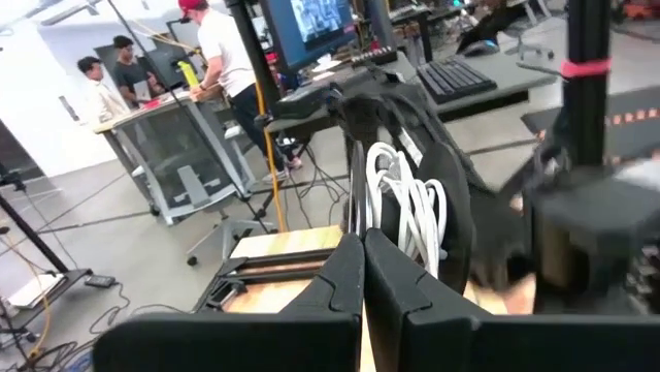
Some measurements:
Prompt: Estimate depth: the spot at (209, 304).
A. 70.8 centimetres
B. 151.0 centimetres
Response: A

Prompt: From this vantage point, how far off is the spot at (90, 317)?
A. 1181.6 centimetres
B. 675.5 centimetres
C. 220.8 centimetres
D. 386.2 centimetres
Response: C

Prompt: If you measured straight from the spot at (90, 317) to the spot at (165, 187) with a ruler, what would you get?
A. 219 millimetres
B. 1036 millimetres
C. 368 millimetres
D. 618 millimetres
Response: B

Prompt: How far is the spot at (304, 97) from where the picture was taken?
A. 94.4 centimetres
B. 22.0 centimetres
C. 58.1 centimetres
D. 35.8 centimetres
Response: A

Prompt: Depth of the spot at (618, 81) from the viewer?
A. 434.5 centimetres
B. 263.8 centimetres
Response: B

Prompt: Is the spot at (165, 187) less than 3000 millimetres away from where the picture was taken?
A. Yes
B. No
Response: A

